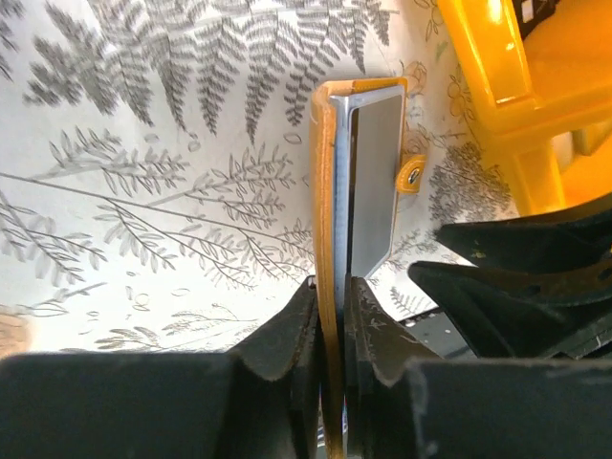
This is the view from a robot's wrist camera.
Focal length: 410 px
farther from lens, the spot at pixel [173, 72] or the spot at pixel [413, 198]:
The spot at pixel [413, 198]
depth at the spot at pixel [190, 83]:
6.8 in
farther from viewpoint the spot at pixel [267, 73] vs the spot at pixel [440, 53]:
The spot at pixel [440, 53]
the spot at pixel [491, 119] camera distance:
8.3 in
true distance the spot at pixel [190, 83] to the spot at pixel [267, 73]:
1.3 in
distance camera to the spot at pixel [288, 129]:
7.7 in
straight-line distance the spot at pixel [288, 129] to the spot at pixel [491, 119]:
4.3 in
